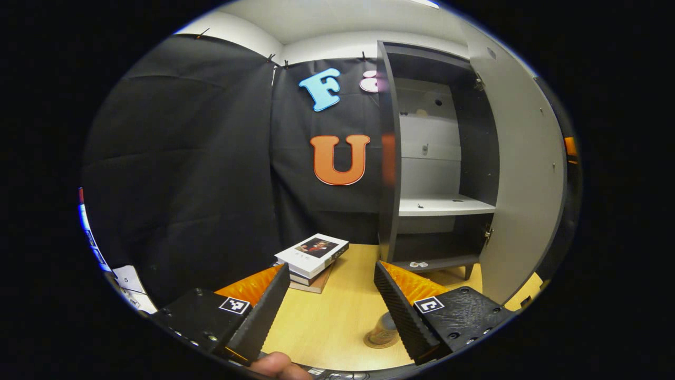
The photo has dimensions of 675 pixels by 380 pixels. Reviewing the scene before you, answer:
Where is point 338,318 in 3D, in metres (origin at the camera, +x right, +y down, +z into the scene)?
(0.011, 0.398, 0.344)

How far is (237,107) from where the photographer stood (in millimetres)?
631

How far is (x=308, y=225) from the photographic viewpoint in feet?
2.965

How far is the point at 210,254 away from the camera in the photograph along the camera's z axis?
60.1cm

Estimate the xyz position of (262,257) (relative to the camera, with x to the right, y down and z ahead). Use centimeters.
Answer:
(-41.2, 42.9, 84.3)

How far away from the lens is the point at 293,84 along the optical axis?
811 millimetres

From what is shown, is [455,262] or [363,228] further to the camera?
[363,228]

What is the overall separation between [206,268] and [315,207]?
0.697 m

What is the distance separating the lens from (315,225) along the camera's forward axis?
890 mm

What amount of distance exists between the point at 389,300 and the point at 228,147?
83.2cm

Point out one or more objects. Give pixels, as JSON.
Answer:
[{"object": "light wooden table", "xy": [332, 322]}, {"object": "white ceiling", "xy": [327, 21]}]

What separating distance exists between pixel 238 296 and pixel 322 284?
475mm

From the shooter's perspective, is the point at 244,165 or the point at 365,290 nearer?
the point at 365,290

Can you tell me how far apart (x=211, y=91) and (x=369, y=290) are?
112.2 cm

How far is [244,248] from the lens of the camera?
754 mm

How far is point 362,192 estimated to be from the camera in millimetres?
821

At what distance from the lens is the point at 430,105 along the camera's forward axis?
54.8cm

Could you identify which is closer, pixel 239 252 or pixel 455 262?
pixel 455 262
